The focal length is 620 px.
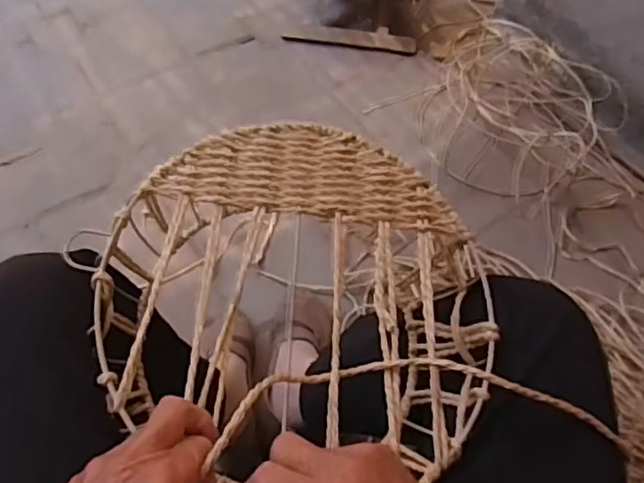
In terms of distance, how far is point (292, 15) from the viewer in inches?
55.21

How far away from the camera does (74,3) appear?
4.195 feet

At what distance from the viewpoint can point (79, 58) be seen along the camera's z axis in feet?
3.967

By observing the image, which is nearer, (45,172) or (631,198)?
(45,172)

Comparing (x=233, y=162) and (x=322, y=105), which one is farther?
(x=322, y=105)

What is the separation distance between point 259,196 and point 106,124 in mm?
765

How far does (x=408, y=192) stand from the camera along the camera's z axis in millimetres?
497

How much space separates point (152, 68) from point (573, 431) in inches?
41.22

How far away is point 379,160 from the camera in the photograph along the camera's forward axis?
50.4cm

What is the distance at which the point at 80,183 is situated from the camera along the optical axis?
1039 mm

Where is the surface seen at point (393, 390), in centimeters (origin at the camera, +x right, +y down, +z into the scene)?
(4.6, 9.9, 43.8)

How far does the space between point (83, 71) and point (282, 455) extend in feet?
3.473

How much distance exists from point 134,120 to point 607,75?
0.924 meters

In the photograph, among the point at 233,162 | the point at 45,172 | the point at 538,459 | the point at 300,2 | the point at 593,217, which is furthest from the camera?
the point at 300,2

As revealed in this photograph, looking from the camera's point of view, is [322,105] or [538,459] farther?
[322,105]

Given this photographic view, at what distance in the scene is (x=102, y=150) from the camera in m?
1.083

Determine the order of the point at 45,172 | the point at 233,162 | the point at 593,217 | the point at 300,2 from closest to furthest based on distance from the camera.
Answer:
1. the point at 233,162
2. the point at 45,172
3. the point at 593,217
4. the point at 300,2

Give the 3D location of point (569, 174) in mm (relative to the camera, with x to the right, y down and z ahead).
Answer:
(442, -127, 1160)

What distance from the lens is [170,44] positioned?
4.102 feet

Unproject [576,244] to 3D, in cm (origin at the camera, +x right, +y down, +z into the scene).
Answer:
(44.2, -0.1, 114.5)

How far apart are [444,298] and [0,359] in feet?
1.183

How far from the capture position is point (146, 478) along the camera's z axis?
325mm

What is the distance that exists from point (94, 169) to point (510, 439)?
33.60 inches
